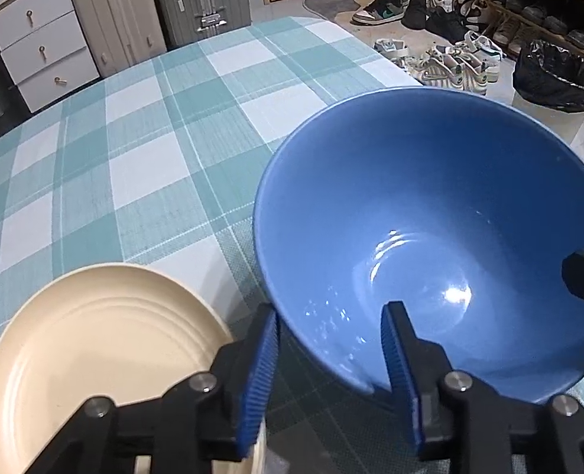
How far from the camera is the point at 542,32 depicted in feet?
3.25

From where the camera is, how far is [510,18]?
115.9 centimetres

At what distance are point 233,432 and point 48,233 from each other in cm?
31.8

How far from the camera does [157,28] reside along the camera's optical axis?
3.797ft

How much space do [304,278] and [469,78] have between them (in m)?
1.11

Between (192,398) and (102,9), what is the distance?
4.685 ft

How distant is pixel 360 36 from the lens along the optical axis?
1.32m

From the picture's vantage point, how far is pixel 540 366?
0.12 metres

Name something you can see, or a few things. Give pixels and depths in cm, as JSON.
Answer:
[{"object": "checked tablecloth", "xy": [96, 134], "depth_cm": 36.9}, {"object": "large blue bowl", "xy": [422, 193], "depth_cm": 20.0}, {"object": "cream plate", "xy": [96, 347], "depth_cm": 20.8}]

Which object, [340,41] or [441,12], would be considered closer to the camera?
[340,41]

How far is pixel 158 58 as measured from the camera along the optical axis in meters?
0.46

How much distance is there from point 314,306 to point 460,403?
0.294 feet

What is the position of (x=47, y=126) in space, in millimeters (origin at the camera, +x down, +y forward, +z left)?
(-145, 404, 346)

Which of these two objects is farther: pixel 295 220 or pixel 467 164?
pixel 467 164

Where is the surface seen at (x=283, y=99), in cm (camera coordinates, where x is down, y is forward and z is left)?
(-14.3, 35.9, 1.1)

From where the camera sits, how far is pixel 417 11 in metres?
1.36

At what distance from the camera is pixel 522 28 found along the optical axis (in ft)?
3.71

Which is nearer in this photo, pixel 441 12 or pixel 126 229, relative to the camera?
pixel 126 229
